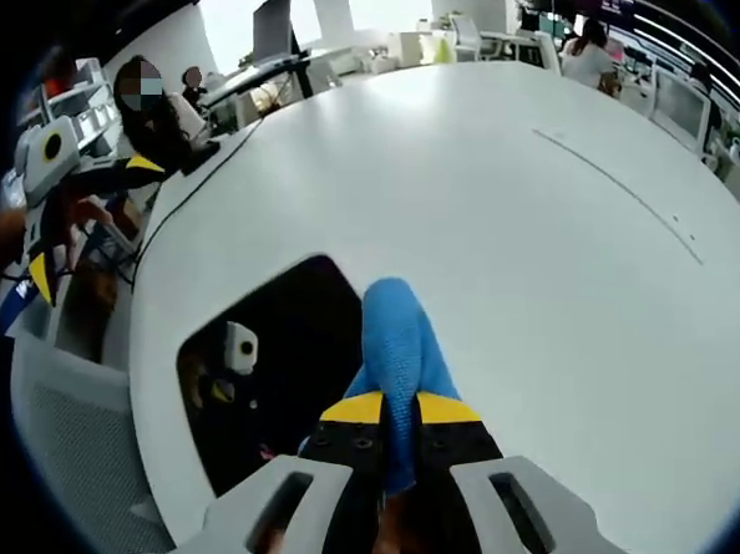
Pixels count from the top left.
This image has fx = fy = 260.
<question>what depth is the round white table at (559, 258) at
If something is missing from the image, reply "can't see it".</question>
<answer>~0.159 meters</answer>
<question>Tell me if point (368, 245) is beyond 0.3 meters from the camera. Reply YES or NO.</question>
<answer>NO</answer>
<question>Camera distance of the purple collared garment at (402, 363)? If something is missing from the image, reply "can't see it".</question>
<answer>can't see it</answer>
